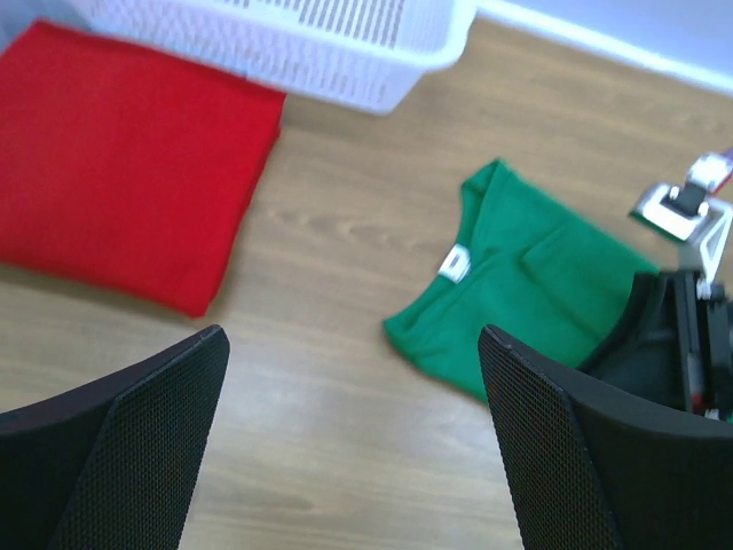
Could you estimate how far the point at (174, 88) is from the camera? It's 35.6 centimetres away.
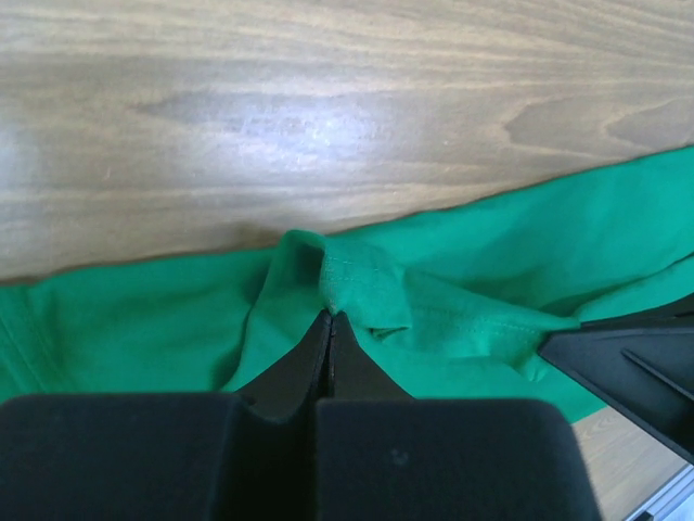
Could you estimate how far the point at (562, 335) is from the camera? It's 19.5 centimetres away.
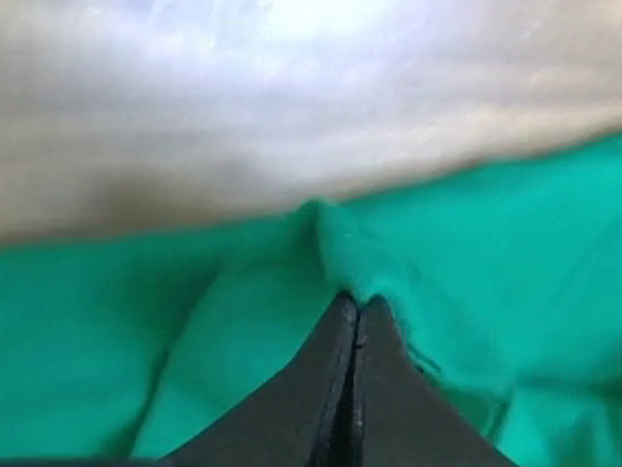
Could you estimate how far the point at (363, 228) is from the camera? It's 21.2 centimetres away.
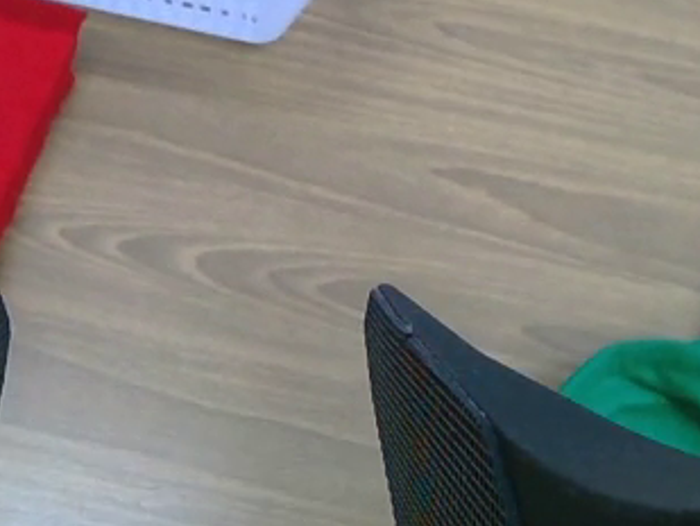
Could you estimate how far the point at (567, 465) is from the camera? It's 8.0 centimetres away.
